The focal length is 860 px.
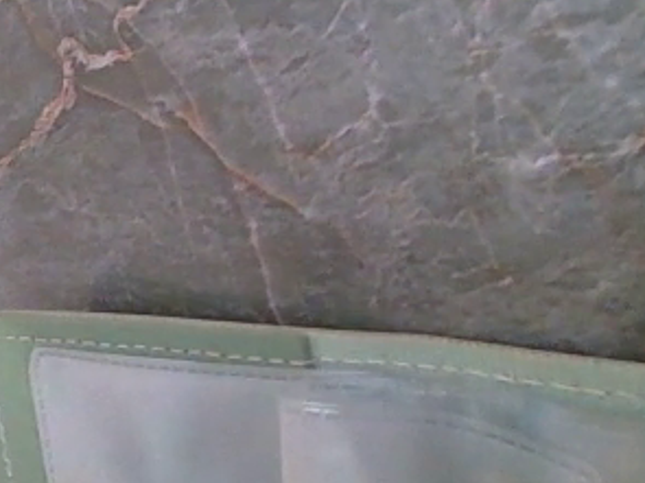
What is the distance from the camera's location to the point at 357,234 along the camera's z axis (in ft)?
0.325

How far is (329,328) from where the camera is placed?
10.4 cm

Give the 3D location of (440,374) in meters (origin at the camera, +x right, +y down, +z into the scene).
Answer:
(0.012, 0.014, 0.091)

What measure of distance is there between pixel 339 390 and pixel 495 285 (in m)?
0.021

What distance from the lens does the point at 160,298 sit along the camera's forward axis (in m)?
0.119

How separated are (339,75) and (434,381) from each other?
35 millimetres

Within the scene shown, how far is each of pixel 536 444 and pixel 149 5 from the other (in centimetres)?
7.0

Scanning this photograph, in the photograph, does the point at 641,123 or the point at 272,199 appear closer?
the point at 641,123

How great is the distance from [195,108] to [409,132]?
3.0 centimetres

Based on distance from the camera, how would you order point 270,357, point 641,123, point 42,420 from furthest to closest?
point 42,420
point 270,357
point 641,123

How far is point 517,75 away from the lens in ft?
0.282

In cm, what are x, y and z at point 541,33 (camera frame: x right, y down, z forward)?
(2.0, -1.9, 8.4)

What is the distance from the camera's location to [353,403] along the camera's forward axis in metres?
0.097

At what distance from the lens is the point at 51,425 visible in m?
0.122

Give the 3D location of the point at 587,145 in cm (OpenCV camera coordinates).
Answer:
(2.4, -0.9, 8.3)

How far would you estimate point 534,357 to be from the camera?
8.7 cm

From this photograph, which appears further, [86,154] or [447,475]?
[86,154]

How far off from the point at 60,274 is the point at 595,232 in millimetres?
81

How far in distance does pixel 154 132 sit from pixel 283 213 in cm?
2.3

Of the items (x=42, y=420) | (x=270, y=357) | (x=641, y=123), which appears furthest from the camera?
(x=42, y=420)

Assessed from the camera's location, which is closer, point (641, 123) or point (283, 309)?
point (641, 123)

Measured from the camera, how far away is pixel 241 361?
4.09 inches

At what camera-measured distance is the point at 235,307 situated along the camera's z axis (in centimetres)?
11.2
